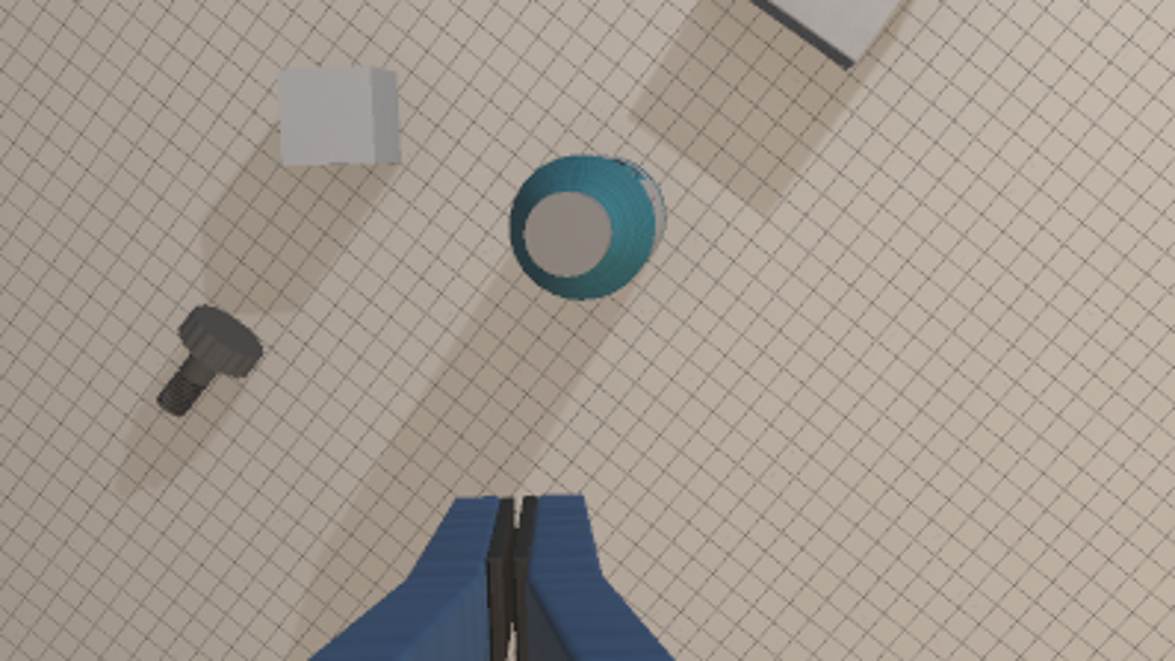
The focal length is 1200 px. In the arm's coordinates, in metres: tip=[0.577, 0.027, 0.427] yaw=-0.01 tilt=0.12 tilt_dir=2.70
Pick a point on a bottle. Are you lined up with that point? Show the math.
Bottle: at (586, 225)
Spot straight below the gripper: (679, 252)
Gap right in the picture ~ -0.027 m
Gap up in the picture ~ 0.021 m
Picture right, in the arm's axes = (cos(yaw), sin(yaw)) = (cos(-0.01), sin(-0.01)) = (1.000, -0.010)
Picture up, in the arm's axes = (-sin(yaw), cos(yaw)) = (0.010, 1.000)
Move = gap right * picture right + gap up * picture up = -0.027 * (1.000, -0.010) + 0.021 * (0.010, 1.000) = (-0.027, 0.021) m
Target = tip + move = (0.577, 0.027) + (-0.027, 0.021) = (0.550, 0.048) m
Length of the move = sqrt((-0.027)**2 + 0.021**2) = 0.034 m
Lined up (within 0.02 m)? 0.034 >= 0.02, so no
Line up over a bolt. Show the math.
Bolt: at (211, 352)
Spot straight below the gripper: (679, 252)
Gap right in the picture ~ -0.213 m
Gap up in the picture ~ -0.038 m
Picture right, in the arm's axes = (cos(yaw), sin(yaw)) = (cos(-0.01), sin(-0.01)) = (1.000, -0.010)
Picture up, in the arm's axes = (-sin(yaw), cos(yaw)) = (0.010, 1.000)
Move = gap right * picture right + gap up * picture up = -0.213 * (1.000, -0.010) + (-0.038) * (0.010, 1.000) = (-0.213, -0.036) m
Target = tip + move = (0.577, 0.027) + (-0.213, -0.036) = (0.364, -0.009) m
Length of the move = sqrt((-0.213)**2 + (-0.036)**2) = 0.216 m
Lined up before the move (within 0.02 m)? 0.216 >= 0.02, so no
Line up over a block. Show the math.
Block: at (338, 116)
Spot straight below the gripper: (679, 252)
Gap right in the picture ~ -0.146 m
Gap up in the picture ~ 0.067 m
Picture right, in the arm's axes = (cos(yaw), sin(yaw)) = (cos(-0.01), sin(-0.01)) = (1.000, -0.010)
Picture up, in the arm's axes = (-sin(yaw), cos(yaw)) = (0.010, 1.000)
Move = gap right * picture right + gap up * picture up = -0.146 * (1.000, -0.010) + 0.067 * (0.010, 1.000) = (-0.145, 0.068) m
Target = tip + move = (0.577, 0.027) + (-0.145, 0.068) = (0.432, 0.095) m
Length of the move = sqrt((-0.145)**2 + 0.068**2) = 0.160 m
Lined up before the move (within 0.02 m)? 0.160 >= 0.02, so no
